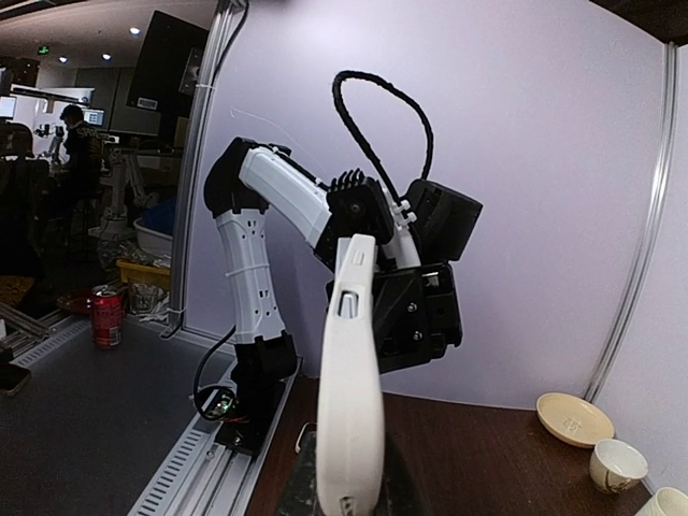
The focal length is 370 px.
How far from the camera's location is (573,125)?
61.9cm

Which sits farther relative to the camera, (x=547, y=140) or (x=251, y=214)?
(x=547, y=140)

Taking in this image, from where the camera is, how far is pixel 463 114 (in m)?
0.631

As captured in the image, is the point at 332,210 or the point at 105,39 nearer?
the point at 332,210

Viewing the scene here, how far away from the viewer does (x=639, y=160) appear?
2.044 feet

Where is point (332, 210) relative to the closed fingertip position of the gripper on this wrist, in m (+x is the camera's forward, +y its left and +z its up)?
(0.158, 0.013, 0.086)

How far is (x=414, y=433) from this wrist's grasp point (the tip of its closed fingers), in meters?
0.563

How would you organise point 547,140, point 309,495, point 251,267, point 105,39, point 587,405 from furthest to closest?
point 105,39 > point 587,405 > point 547,140 > point 251,267 > point 309,495

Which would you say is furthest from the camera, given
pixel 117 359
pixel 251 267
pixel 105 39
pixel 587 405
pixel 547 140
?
pixel 105 39

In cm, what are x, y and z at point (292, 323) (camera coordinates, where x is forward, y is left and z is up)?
(73.2, 11.5, -13.8)

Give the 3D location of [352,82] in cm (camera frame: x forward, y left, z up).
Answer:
(62.8, -0.6, 32.2)

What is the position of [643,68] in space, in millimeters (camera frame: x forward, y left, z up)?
(571, -678, 431)

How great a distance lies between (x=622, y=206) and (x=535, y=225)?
0.784 ft

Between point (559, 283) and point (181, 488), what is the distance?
2.553ft

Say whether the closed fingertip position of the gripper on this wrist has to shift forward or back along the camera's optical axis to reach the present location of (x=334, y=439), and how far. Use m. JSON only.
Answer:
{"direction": "back", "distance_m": 0.034}

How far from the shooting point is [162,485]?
356 mm

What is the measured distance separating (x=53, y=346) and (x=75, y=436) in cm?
26.2

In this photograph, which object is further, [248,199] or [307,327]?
[307,327]

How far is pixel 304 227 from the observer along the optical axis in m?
0.409

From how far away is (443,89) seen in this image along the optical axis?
0.622m

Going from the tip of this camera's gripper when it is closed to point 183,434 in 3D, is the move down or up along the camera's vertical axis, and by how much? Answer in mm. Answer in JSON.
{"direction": "down", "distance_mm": 210}

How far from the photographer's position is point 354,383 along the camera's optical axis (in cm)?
6.4

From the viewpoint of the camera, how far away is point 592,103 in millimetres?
605

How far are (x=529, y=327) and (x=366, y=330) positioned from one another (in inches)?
29.76

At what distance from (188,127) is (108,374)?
0.497 metres

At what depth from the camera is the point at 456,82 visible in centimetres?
61.7

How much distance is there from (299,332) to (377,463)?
2.276ft
